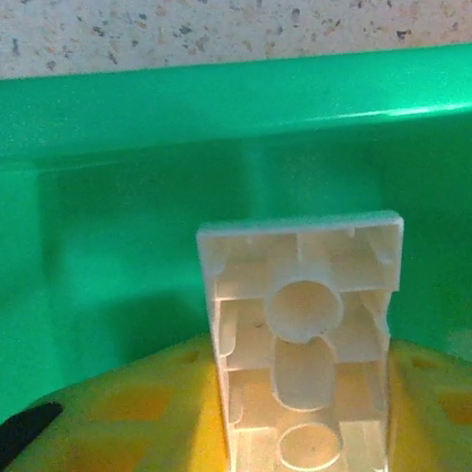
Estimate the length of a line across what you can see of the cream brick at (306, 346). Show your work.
Physical span ≈ 3.1 cm
Edges: (214, 353), (389, 340)
Span in pixels = √((389 - 214)² + (353 - 340)²) = 175 px
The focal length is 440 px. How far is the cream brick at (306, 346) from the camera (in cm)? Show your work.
Depth = focal length × physical span / span in pixels = 440 × 3.1 / 175 = 7.8 cm
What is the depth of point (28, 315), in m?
0.125
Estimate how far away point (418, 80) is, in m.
0.067
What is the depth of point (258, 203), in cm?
13.4
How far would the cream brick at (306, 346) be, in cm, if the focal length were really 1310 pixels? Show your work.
Depth = focal length × physical span / span in pixels = 1310 × 3.1 / 175 = 23.2 cm
